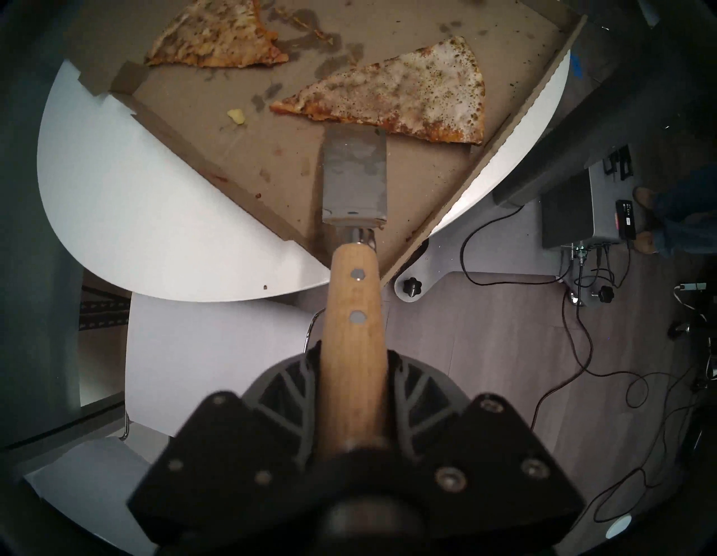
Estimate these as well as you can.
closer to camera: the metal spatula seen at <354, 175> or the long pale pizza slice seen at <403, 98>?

The metal spatula.

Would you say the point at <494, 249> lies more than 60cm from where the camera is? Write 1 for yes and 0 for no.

1

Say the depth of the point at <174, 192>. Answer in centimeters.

28.0cm.

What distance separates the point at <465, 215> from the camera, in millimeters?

895mm.

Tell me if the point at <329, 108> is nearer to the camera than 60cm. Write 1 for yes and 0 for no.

1

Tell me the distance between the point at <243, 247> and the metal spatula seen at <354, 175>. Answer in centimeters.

14.5cm.

